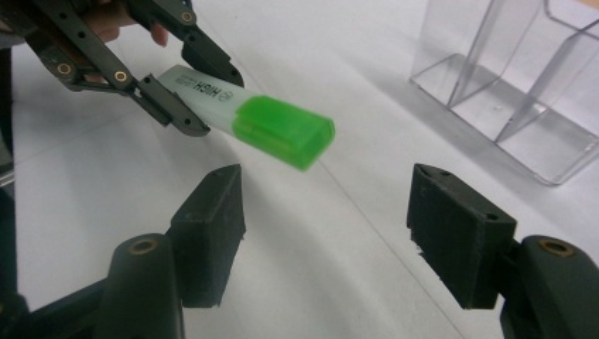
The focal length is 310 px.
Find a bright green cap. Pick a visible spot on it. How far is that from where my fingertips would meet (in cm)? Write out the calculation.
Where the fingertips would meet: at (323, 187), depth ≈ 11.2 cm
Bright green cap: at (283, 132), depth ≈ 12.5 cm
Ahead = object depth − fingertip depth = 12.5 − 11.2 = 1.3 cm
Right of the fingertips ≈ -1.5 cm
Down from the fingertips ≈ -2.2 cm
Total distance = √(ahead² + right² + down²) = √(1.3² + (-1.5)² + (-2.2)²) = 3.0 cm
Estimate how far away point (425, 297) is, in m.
0.160
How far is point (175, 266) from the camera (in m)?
0.068
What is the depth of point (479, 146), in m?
0.209
